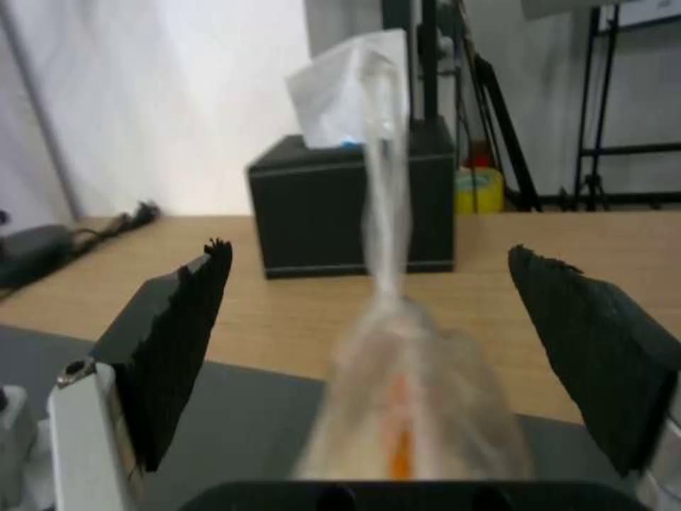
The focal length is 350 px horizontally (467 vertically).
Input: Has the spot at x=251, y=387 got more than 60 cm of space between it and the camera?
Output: No
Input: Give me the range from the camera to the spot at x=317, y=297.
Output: Maybe 0.33 m.
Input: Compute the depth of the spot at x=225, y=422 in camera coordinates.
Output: Approximately 0.23 m.
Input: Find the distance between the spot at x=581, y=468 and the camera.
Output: Approximately 0.17 m.
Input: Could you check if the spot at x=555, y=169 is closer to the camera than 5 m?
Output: Yes
